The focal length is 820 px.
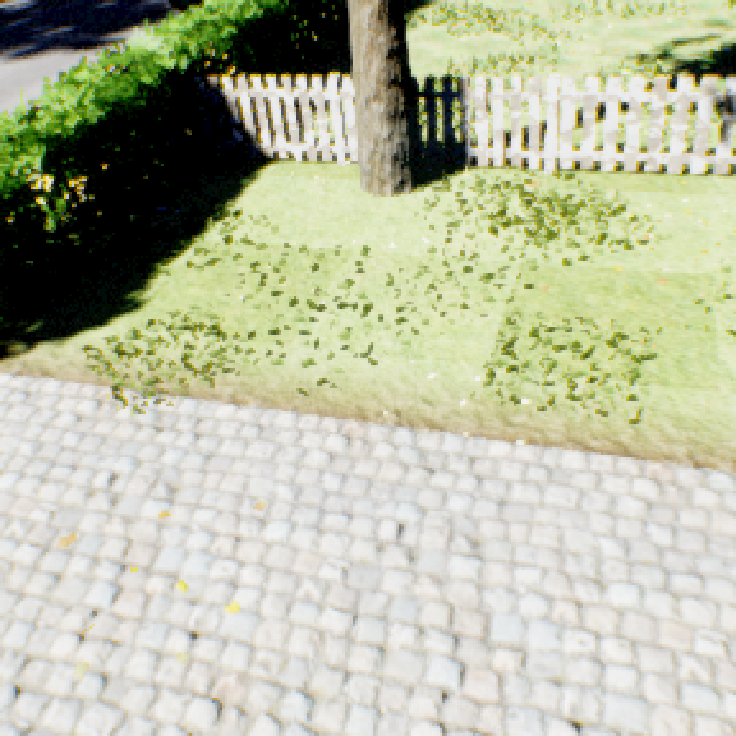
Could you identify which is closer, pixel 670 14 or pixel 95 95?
pixel 95 95

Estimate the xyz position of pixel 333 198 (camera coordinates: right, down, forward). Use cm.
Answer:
(-46, -234, 1101)

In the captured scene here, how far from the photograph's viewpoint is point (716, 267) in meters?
8.71

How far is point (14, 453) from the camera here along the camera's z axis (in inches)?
288

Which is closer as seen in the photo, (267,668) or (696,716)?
(696,716)

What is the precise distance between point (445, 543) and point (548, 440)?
54.0 inches

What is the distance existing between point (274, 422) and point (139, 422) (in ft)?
4.16

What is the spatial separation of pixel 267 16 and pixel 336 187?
4666 mm

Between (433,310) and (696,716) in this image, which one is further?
(433,310)

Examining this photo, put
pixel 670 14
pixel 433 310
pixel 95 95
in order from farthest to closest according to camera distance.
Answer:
pixel 670 14
pixel 95 95
pixel 433 310

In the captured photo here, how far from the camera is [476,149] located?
439 inches

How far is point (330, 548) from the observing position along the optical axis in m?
6.11

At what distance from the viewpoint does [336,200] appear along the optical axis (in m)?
10.9

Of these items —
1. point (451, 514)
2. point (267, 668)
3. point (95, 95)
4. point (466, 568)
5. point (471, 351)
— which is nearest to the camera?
point (267, 668)

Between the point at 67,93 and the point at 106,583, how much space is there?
6.59 meters

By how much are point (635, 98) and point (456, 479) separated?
6.15m

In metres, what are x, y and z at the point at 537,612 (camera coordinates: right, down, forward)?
(1.12, 1.59, 5.51)

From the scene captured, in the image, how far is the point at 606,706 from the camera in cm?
495

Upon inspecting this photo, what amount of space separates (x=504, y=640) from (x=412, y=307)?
3.94 metres

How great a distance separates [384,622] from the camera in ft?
18.2

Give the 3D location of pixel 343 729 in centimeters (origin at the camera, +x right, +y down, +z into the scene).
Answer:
(-14, 213, 499)

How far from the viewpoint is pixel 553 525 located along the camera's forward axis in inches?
240

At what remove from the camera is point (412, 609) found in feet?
18.4
